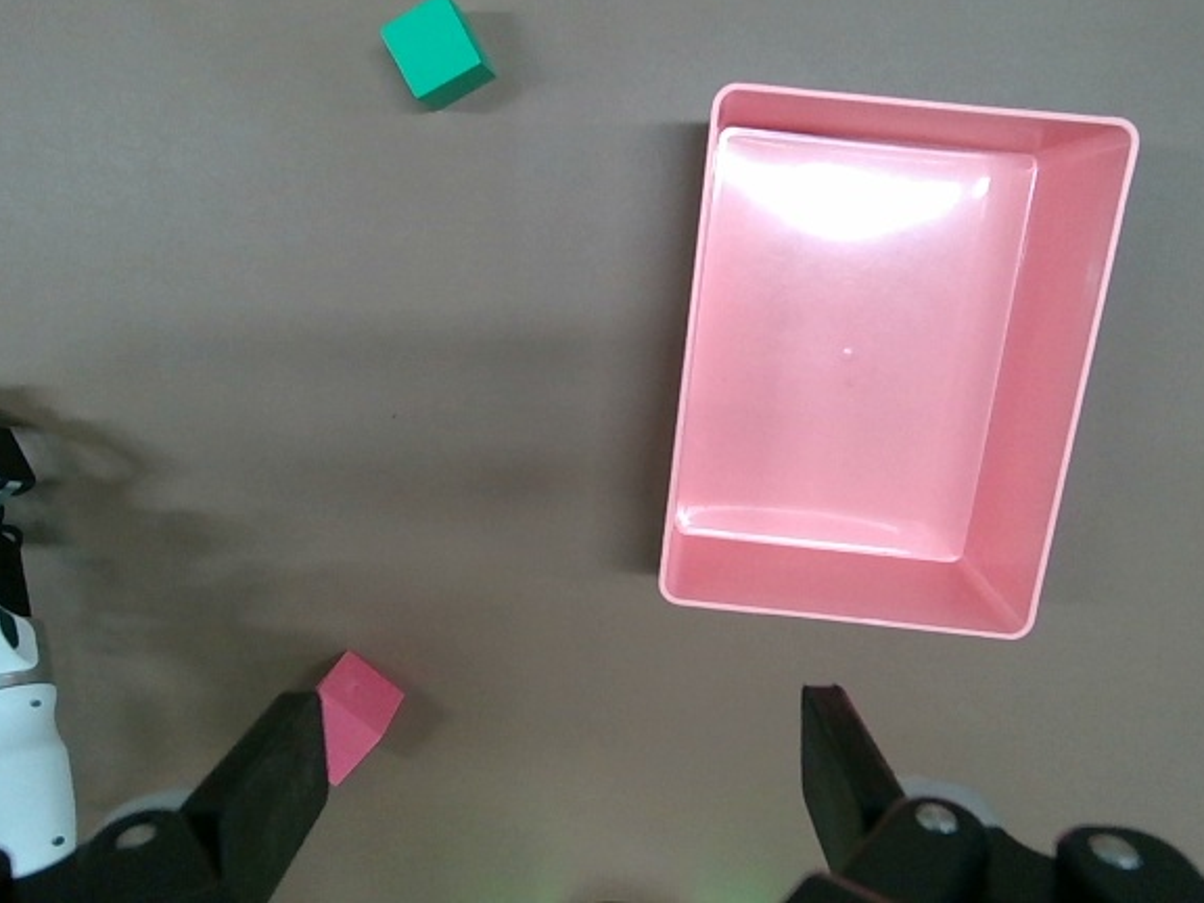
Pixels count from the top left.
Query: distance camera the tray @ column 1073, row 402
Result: About 490 millimetres.
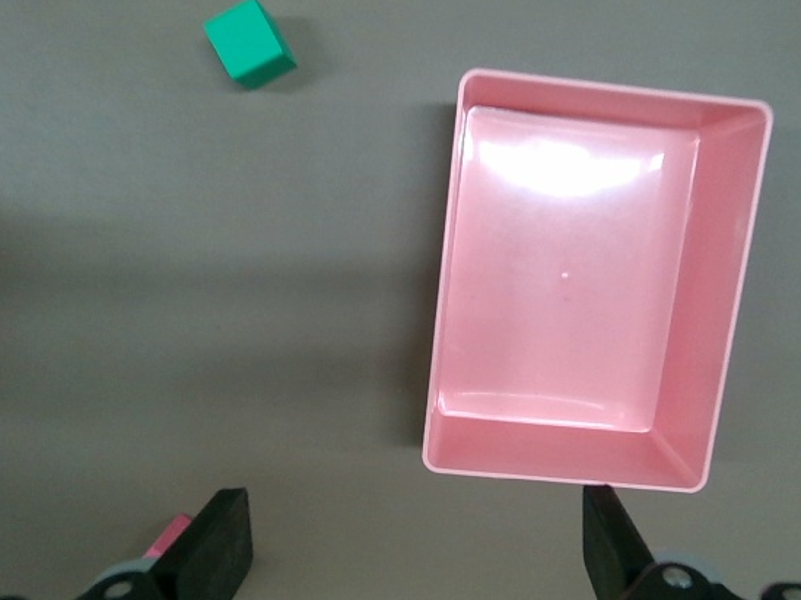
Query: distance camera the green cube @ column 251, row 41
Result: About 457 millimetres.
